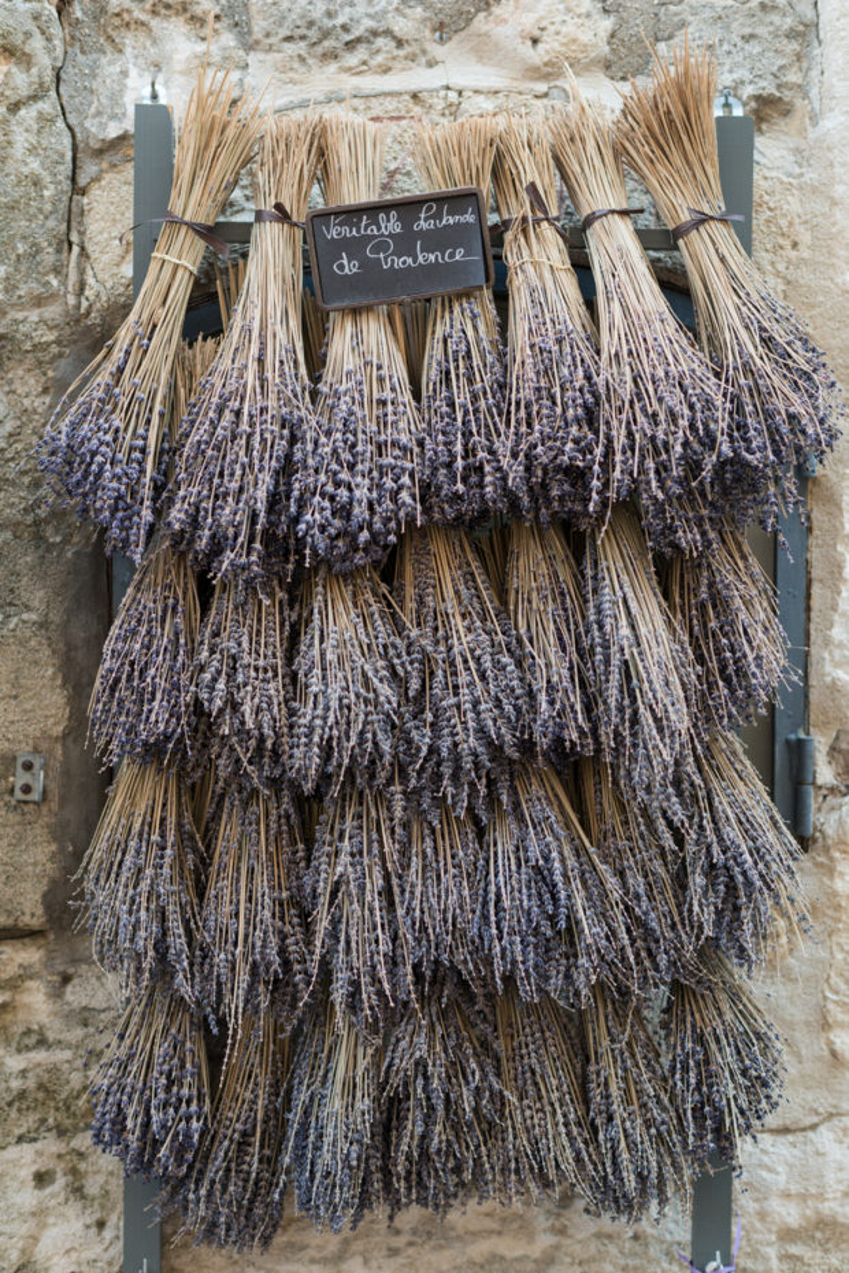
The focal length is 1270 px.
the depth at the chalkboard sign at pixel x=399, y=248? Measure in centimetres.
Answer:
110.2 centimetres.
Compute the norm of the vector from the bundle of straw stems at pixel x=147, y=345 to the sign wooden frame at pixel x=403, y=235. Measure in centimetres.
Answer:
24.2 centimetres.
